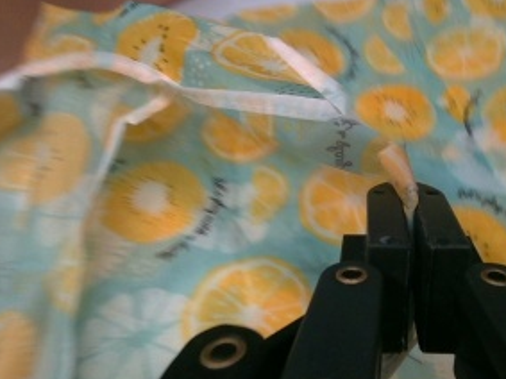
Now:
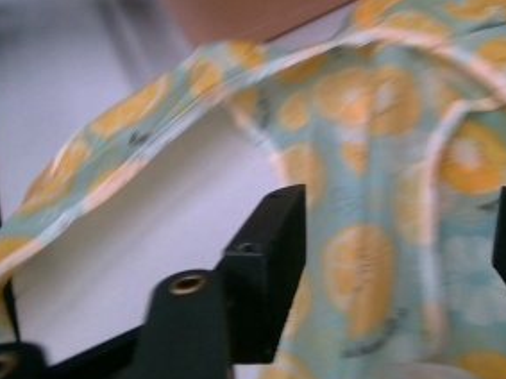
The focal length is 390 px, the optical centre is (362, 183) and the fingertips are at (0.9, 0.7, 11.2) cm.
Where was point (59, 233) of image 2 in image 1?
out of view
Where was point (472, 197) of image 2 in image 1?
[149, 246]
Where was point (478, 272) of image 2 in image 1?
[140, 331]
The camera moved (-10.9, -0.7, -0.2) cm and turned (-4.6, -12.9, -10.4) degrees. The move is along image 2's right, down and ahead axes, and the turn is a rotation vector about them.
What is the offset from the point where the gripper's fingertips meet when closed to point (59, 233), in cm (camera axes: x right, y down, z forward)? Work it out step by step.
Match in image 1: out of view, so can't triangulate
Estimated depth ≈ 19.5 cm
Right of the camera ≈ -15.3 cm
Down from the camera ≈ 2.5 cm
Offset = (right, down, depth) - fingertips = (-15.3, 2.5, 19.5) - (0.9, 0.7, 11.2) = (-16.2, 1.8, 8.3) cm
Would closing now pinch that exact spot? no
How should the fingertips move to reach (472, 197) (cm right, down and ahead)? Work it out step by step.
Match in image 1: (149, 246)
Lens distortion: small
Without the rotation = (149, 246) rotated by (4.6, 12.9, 10.4) degrees = (248, 182)
Parallax in x = 248 - 472 = -224 px
Pixels from centre = 248 - 362 = -114 px
Depth = (focal length · move right - pixels from centre · move ahead) / parallax = (390 · (-10.9) - (-114) · (-0.2)) / (-224) = (-4251 - 22.8) / (-224) = -4273.8 / (-224) = 19.1 cm
Right of the camera = (x - centre x) · depth / focal length = (472 - 362) · 19.1 / 390 = 5.4 cm
Down from the camera = (y - centre y) · depth / focal length = (197 - 183) · 19.1 / 390 = 0.7 cm
Offset = (right, down, depth) - fingertips = (5.4, 0.7, 19.1) - (0.9, 0.7, 11.2) = (4.5, 0.0, 7.9) cm
Would closing now pinch that exact spot? no
